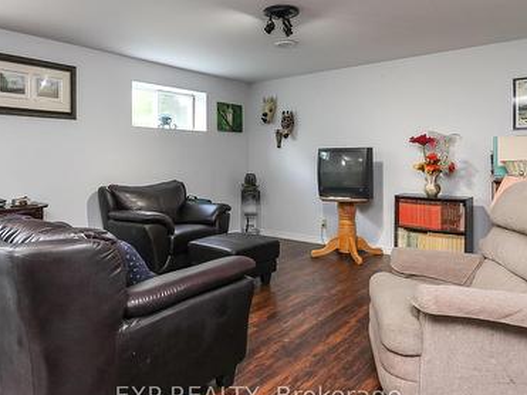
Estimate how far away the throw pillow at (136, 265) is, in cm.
161.3
